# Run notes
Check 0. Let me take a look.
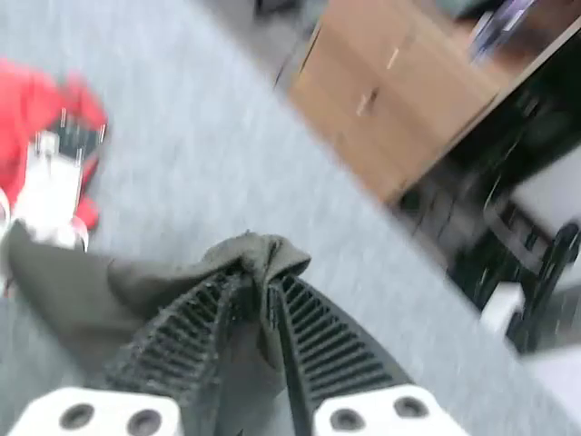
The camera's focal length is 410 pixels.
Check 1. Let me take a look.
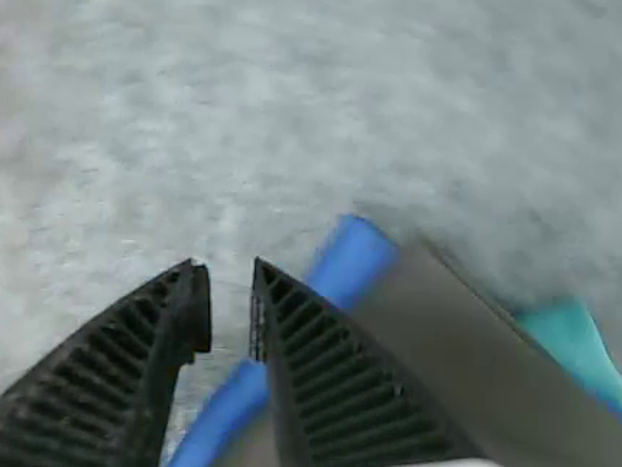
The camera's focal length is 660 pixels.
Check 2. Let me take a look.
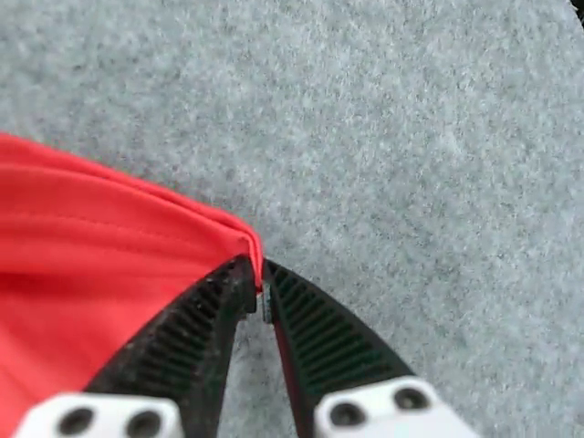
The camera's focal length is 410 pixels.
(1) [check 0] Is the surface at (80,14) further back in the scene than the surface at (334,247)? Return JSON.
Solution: {"value": true}
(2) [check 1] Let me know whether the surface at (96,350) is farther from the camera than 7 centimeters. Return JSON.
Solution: {"value": true}
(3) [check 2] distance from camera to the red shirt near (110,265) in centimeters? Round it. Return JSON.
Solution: {"value_cm": 14}
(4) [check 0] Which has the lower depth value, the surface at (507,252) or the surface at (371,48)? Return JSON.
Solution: {"value": "surface at (371,48)"}
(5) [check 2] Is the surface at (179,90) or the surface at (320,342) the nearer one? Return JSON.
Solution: {"value": "surface at (320,342)"}
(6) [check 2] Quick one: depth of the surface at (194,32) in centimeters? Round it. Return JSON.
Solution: {"value_cm": 15}
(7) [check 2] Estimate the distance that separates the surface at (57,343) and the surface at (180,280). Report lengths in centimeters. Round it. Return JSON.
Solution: {"value_cm": 4}
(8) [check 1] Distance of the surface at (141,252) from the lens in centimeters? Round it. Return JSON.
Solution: {"value_cm": 24}
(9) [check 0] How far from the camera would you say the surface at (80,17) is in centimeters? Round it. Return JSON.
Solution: {"value_cm": 53}
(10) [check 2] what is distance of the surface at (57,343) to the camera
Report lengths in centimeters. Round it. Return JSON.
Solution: {"value_cm": 13}
